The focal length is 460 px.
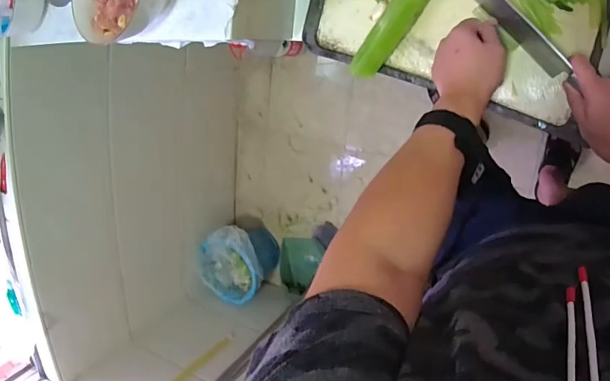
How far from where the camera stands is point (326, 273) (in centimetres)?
33.7

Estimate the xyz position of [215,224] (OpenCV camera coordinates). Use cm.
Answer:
(-31.7, 11.9, 159.2)

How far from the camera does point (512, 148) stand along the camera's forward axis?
3.866 feet

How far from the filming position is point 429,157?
0.39 metres

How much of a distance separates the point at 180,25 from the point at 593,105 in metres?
0.49

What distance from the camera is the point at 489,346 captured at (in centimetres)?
26.2

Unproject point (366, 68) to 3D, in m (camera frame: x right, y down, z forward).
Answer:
(0.076, -0.155, 0.564)

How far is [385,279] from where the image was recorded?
323mm

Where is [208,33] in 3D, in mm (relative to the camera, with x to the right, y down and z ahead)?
(-120, -192, 529)

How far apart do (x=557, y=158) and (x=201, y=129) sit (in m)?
1.07

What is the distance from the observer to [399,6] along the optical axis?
51.6 cm

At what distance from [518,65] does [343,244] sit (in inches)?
13.23

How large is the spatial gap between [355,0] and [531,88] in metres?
0.26

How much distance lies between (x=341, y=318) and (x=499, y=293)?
132 mm

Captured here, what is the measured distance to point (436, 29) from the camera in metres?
0.53

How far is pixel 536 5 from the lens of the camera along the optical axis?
0.46 meters

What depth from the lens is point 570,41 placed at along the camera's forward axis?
455 millimetres
